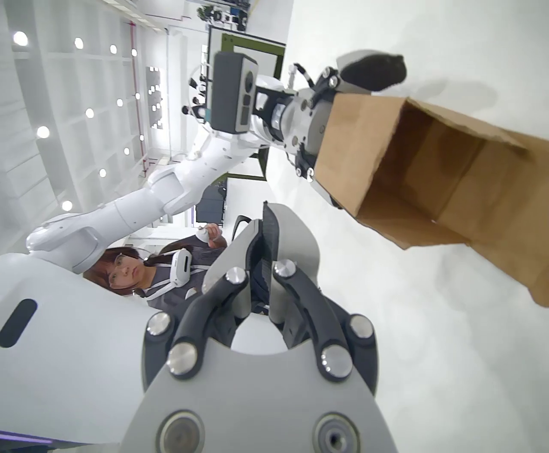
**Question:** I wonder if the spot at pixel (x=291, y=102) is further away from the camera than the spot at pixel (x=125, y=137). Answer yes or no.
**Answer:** no

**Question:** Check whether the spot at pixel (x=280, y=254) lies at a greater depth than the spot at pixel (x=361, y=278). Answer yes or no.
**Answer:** no

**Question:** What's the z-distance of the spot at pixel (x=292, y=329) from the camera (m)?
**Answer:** approximately 0.080 m

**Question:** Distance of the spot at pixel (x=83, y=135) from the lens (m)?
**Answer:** approximately 4.587 m

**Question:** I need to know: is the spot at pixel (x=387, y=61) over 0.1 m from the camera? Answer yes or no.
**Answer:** yes

